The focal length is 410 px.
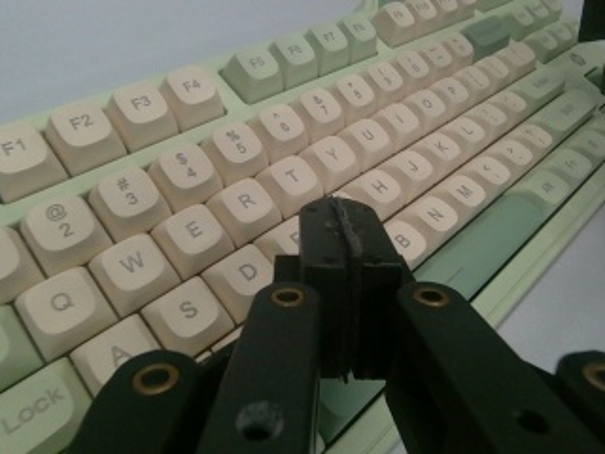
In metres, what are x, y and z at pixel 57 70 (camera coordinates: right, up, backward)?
(-0.110, 0.070, -0.180)

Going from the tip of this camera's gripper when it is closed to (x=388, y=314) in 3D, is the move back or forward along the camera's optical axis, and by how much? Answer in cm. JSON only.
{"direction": "back", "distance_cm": 3.4}

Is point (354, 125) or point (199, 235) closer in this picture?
point (199, 235)

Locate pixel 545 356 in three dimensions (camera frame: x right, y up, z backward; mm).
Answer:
(91, -48, -155)

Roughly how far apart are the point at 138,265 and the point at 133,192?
0.022m

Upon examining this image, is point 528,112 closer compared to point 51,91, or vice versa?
point 51,91

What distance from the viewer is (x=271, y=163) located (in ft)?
0.461

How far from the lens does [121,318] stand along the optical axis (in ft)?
0.337

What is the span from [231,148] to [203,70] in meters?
0.033

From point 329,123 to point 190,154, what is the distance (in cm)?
5.3

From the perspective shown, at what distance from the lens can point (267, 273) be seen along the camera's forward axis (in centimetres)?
11.4

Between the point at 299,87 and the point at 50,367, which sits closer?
the point at 50,367

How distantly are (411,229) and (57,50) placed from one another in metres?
0.180

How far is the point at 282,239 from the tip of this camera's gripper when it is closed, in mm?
16

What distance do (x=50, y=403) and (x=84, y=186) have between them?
6.0 centimetres

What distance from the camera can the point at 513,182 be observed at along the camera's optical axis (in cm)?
16.7

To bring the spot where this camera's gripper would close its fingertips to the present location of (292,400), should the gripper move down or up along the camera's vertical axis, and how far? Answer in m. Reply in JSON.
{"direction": "down", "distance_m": 0.020}

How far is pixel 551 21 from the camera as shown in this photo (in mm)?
247

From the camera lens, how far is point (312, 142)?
150 mm

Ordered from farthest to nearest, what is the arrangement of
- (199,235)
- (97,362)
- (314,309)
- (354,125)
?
(354,125)
(199,235)
(97,362)
(314,309)

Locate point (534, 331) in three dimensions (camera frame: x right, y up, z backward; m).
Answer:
(0.089, -0.040, -0.159)

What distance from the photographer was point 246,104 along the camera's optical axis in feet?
0.501

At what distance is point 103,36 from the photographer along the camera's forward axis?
199 millimetres

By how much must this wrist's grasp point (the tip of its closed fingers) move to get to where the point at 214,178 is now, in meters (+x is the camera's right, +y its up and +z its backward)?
(-0.034, 0.017, -0.013)

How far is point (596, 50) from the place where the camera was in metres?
0.252

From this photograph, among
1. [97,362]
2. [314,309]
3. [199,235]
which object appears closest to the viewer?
[314,309]

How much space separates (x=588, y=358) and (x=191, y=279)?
88mm
